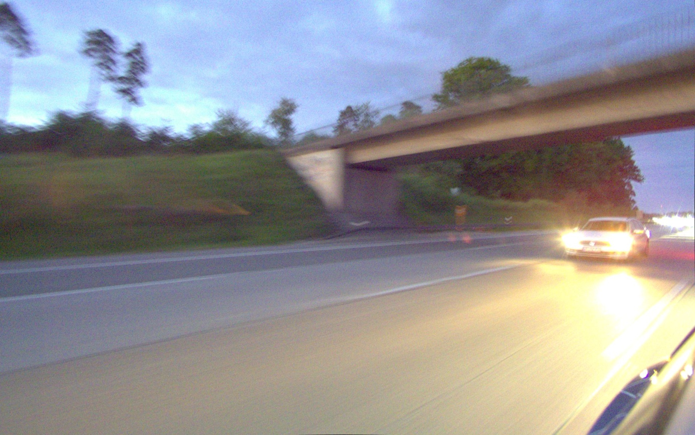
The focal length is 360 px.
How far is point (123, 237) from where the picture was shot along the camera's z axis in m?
15.6

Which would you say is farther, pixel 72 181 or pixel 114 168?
pixel 114 168

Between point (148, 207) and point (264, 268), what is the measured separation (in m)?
11.0

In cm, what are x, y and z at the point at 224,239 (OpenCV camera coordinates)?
(-621, 134, 1893)

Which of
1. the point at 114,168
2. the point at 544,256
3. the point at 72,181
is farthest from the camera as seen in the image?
the point at 114,168

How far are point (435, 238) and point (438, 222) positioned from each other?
24.7ft

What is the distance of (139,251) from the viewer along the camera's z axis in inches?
542

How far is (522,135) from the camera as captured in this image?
635 inches

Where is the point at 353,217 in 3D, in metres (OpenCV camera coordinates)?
(0.73, 0.27, 23.81)

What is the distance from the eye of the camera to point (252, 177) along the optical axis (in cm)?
2359

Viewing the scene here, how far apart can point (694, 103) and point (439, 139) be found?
967cm

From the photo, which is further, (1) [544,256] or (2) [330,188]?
(2) [330,188]

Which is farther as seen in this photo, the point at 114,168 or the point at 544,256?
the point at 114,168

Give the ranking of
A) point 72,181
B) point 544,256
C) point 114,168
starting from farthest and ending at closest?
point 114,168
point 72,181
point 544,256

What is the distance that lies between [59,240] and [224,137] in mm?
37713

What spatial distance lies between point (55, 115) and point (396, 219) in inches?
1838

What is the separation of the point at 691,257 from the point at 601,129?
5.66m

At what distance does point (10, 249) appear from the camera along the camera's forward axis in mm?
12638

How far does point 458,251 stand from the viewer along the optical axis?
14585 millimetres

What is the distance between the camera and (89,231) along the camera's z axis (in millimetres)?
15038

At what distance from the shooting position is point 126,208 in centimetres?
1695

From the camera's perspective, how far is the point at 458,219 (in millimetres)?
34053

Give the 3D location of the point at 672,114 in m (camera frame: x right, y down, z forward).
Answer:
(11.71, -3.38, 12.77)
